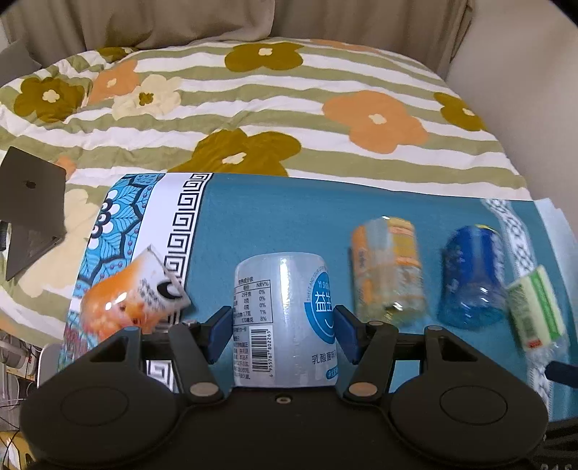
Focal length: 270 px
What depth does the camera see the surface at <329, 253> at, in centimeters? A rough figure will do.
Roughly 25 cm.
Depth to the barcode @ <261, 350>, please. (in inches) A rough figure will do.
Estimated at 5 in.
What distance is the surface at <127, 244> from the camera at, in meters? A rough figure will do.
Depth: 0.25 m.
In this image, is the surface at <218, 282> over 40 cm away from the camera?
no
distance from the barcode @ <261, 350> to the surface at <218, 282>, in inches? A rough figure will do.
It comes to 5 in.
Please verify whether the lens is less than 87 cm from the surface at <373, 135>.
yes
